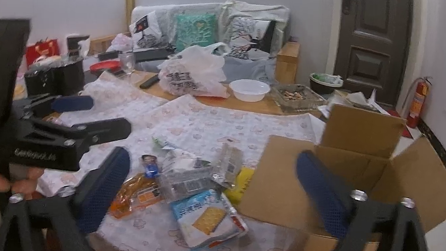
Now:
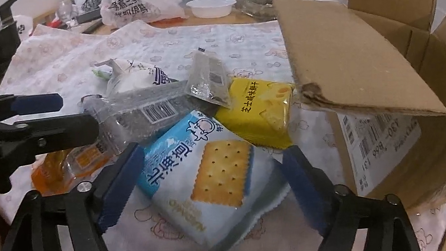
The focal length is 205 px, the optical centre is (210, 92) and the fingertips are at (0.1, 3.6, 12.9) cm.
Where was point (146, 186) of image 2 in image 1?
[176, 215]
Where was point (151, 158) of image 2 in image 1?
[183, 205]
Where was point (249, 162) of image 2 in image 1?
[221, 220]
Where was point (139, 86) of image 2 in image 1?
[185, 168]
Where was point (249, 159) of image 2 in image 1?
[222, 219]
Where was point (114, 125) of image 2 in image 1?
[170, 189]
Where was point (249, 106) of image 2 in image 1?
[244, 190]
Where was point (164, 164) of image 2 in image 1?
[188, 208]
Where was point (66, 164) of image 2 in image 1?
[131, 198]
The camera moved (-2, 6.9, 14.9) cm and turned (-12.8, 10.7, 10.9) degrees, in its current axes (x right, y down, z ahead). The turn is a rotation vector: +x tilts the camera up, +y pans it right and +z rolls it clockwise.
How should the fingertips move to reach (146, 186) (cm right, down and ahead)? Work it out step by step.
In image 1: (176, 215)
Lens distortion: too large to triangulate
Depth: about 11.3 cm
Right of the camera: about -4.0 cm
Down from the camera: about 5.8 cm
Offset = (right, down, depth) - fingertips = (-4.0, 5.8, 11.3) - (0.1, 3.6, 12.9) = (-4.1, 2.2, -1.6) cm
If I closed now, would that point be between the fingertips? maybe
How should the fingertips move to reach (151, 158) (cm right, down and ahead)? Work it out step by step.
In image 1: (183, 205)
Lens distortion: too large to triangulate
Depth: about 12.3 cm
Right of the camera: about -3.8 cm
Down from the camera: about 4.2 cm
Offset = (right, down, depth) - fingertips = (-3.8, 4.2, 12.3) - (0.1, 3.6, 12.9) = (-3.9, 0.6, -0.6) cm
If I closed now, would that point be between the fingertips? maybe
